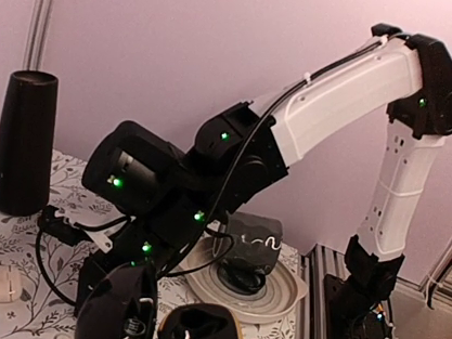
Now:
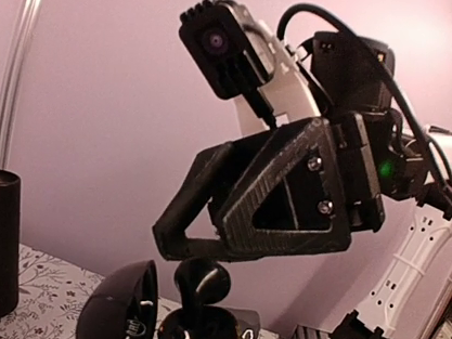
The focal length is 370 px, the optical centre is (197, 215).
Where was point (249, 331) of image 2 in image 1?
[271, 239]
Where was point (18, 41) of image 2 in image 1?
out of view
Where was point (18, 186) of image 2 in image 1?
[56, 86]
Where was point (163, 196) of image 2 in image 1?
[195, 105]
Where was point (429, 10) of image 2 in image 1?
out of view
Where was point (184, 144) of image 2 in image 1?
[219, 56]
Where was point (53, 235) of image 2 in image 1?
[83, 141]
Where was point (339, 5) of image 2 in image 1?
out of view
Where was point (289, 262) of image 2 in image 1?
[314, 180]
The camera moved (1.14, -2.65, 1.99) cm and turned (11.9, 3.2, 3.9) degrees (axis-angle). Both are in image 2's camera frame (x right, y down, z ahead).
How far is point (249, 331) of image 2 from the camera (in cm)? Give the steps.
In image 1: (271, 239)
Lens distortion: too large to triangulate
Depth by eye ≈ 49.7 cm
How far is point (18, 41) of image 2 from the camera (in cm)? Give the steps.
In image 1: out of view, so can't triangulate
Depth by eye ≈ 67.4 cm
